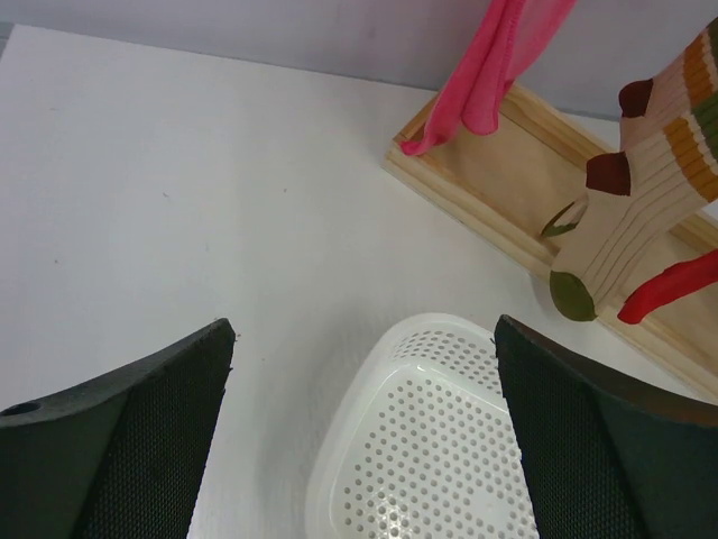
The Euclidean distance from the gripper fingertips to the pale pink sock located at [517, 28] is 332 mm.
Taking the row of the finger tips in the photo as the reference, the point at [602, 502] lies below it.
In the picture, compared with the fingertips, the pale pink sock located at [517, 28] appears higher.
